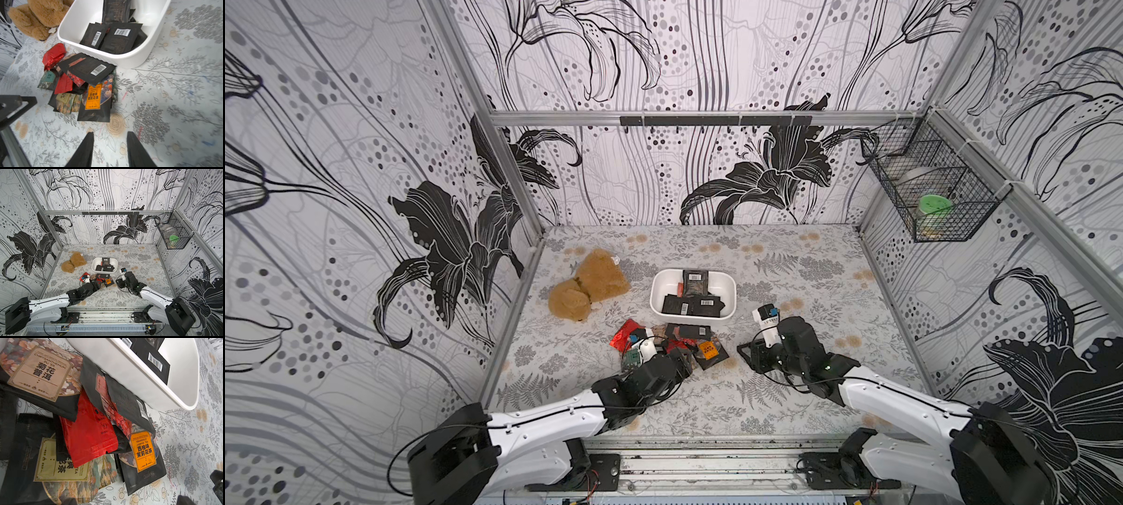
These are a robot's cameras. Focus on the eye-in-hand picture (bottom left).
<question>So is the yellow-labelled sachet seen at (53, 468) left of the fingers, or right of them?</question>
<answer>left</answer>
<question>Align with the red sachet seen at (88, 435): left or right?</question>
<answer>left</answer>
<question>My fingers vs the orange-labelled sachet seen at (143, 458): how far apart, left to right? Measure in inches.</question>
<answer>right: 1.1 in</answer>
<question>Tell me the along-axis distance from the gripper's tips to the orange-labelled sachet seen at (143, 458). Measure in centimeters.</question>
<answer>about 9.6 cm</answer>
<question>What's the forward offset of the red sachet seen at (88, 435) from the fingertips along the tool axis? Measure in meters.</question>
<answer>about 0.056 m</answer>
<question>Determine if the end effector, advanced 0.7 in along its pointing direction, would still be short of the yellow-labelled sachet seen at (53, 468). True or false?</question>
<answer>true</answer>
